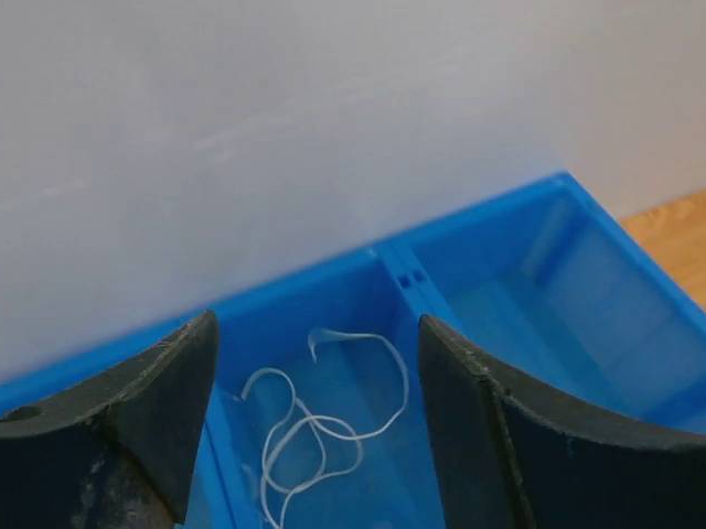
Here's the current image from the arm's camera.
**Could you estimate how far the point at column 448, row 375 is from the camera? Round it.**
About 12cm.

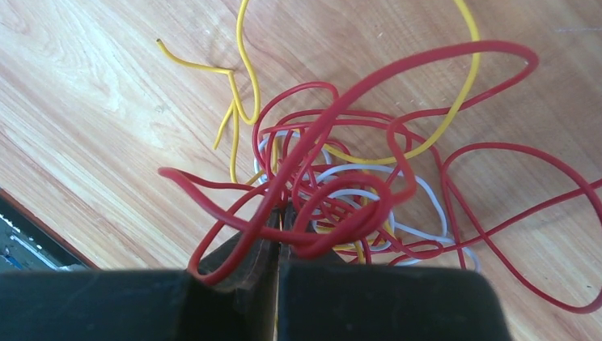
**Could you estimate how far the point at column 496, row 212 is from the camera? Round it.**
About 14cm.

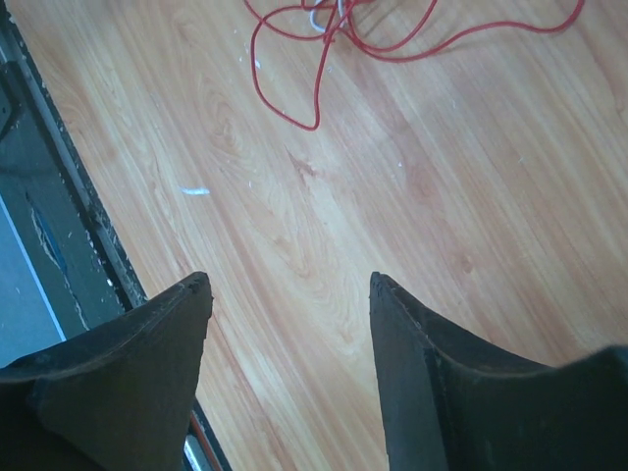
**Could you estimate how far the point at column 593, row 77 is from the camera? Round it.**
About 18cm.

